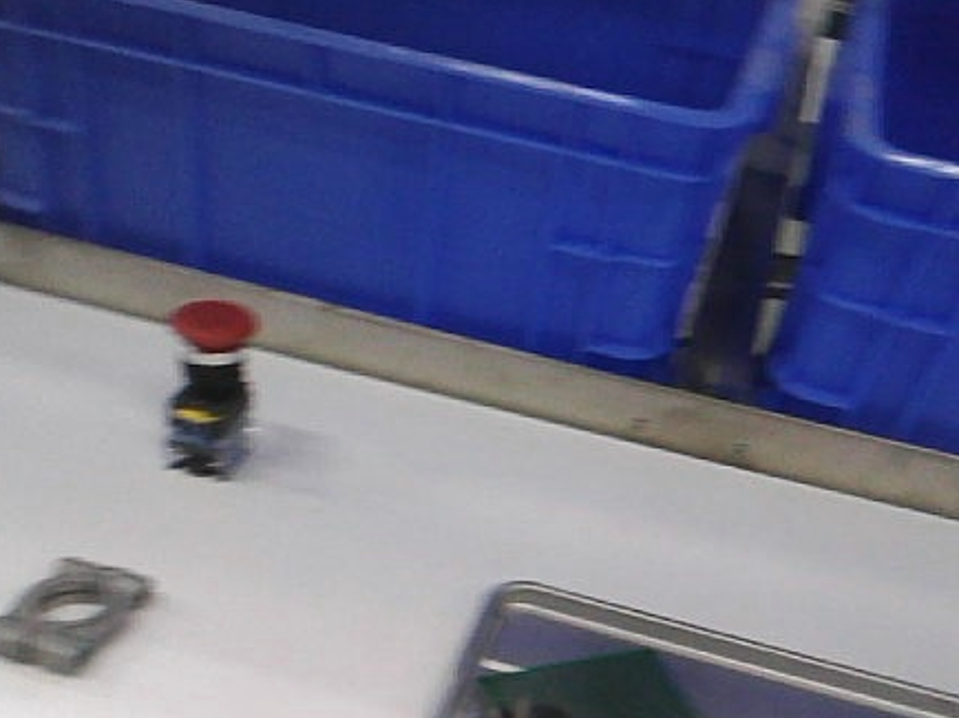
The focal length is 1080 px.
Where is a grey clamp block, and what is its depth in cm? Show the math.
Pixel: (27, 635)
Opposite edges: (17, 662), (111, 568)
Size in the image = sqrt((111 - 17)^2 + (662 - 568)^2) = 133 px
Real size: about 5.0 cm
Distance = focal length * real size / size in the image = 1080 * 5.0 / 133 = 40.6 cm
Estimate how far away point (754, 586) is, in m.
0.495
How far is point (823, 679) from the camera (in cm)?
44.3
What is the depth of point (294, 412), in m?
0.562
